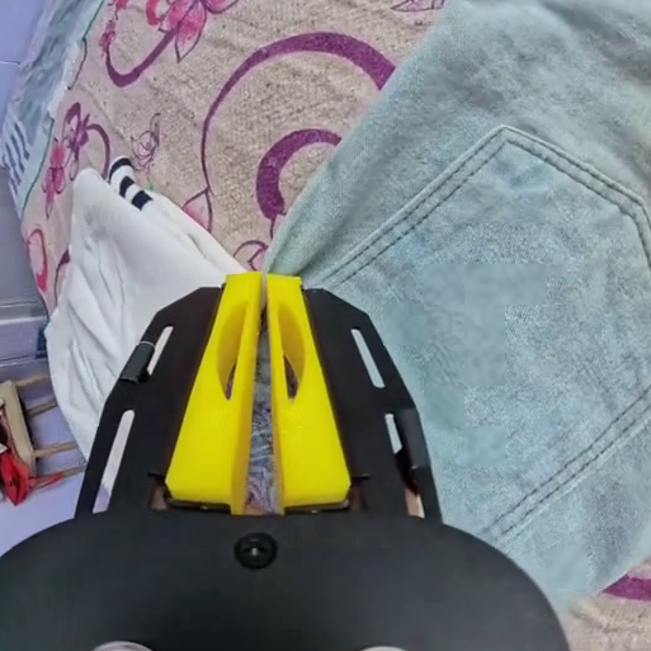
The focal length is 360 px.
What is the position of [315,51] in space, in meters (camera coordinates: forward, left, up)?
(0.231, 0.000, 0.216)

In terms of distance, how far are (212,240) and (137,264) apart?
0.078 m

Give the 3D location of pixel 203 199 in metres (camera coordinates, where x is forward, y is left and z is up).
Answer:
(0.316, 0.117, 0.121)

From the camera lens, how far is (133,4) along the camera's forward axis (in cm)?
34.0

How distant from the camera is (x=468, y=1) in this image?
123 millimetres

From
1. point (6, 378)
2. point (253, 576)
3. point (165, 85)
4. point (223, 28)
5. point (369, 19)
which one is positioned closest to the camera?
point (253, 576)

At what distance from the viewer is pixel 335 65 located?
0.226m

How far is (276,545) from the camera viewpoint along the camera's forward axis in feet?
0.174

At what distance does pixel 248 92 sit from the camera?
267 millimetres

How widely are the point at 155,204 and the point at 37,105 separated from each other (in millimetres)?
749

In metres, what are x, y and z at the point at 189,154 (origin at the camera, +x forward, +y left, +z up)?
(0.315, 0.135, 0.173)

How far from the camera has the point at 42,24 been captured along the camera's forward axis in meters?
0.572

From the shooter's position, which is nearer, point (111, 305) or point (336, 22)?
point (336, 22)

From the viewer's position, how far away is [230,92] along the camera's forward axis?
0.277 m

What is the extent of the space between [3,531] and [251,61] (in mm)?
2716

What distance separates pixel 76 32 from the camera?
45.1 centimetres

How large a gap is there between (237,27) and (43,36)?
0.930 meters

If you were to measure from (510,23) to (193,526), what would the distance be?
0.221 metres

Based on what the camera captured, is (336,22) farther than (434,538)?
Yes

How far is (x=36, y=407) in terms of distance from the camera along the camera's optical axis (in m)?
1.918

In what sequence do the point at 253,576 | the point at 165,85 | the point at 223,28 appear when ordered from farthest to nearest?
the point at 165,85 → the point at 223,28 → the point at 253,576

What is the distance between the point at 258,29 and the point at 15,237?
1646mm

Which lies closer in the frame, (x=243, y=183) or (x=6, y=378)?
(x=243, y=183)
